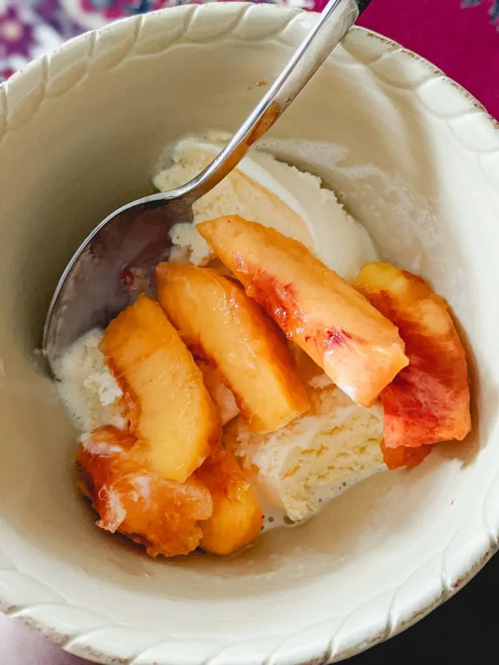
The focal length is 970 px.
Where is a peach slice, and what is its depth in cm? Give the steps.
Position in the image: (312, 306)
Endpoints: (215, 220), (390, 380)
Apparent size = √((390 − 215)² + (380 − 220)²) = 237 px
Real size ≈ 5.4 cm
Distance from the camera = focal length × real size ÷ apparent size = 970 × 5.4 ÷ 237 = 22.1 cm
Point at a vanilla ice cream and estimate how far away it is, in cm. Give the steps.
Position in the image: (332, 412)
Endpoints: (212, 136), (292, 519)
Apparent size = √((292 − 212)² + (519 − 136)²) = 391 px
Real size ≈ 9.9 cm
Distance from the camera = focal length × real size ÷ apparent size = 970 × 9.9 ÷ 391 = 24.6 cm
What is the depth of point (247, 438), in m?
0.240
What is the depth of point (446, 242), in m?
0.229
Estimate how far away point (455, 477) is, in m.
0.212
